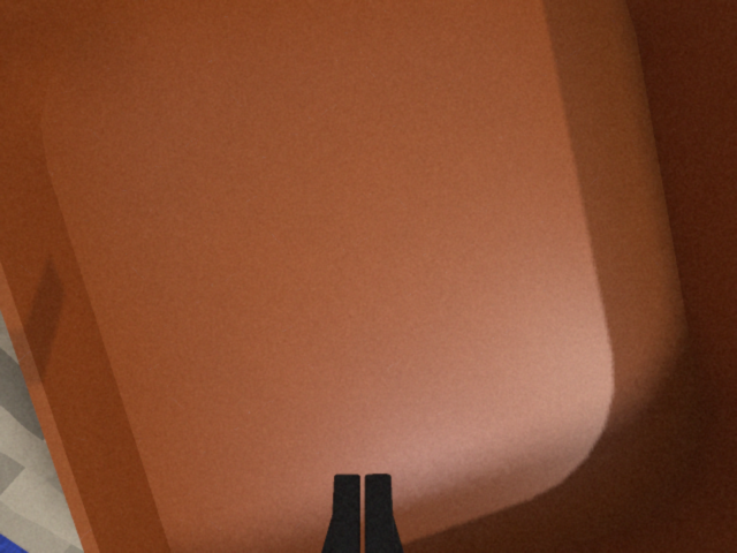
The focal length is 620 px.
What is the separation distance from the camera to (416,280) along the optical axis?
0.912ft

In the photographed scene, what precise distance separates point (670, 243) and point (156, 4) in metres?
0.26

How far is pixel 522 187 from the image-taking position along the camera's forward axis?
0.929 ft

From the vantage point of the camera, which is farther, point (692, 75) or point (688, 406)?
point (688, 406)

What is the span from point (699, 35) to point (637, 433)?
0.19m

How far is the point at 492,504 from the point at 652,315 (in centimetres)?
12.1

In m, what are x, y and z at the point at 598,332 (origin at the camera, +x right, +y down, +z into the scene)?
(0.111, 0.027, 0.298)

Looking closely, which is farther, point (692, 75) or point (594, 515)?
point (594, 515)

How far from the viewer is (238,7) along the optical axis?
252 millimetres

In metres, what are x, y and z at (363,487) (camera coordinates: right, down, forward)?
(-0.002, 0.097, 0.283)

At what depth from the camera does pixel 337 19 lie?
0.26 m

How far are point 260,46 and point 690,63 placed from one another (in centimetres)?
18.0

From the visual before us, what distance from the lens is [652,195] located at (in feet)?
0.97

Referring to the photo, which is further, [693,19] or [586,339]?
[586,339]

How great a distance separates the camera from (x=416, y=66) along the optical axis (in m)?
0.27

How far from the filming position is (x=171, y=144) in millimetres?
253

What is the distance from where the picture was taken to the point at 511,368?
0.955 ft
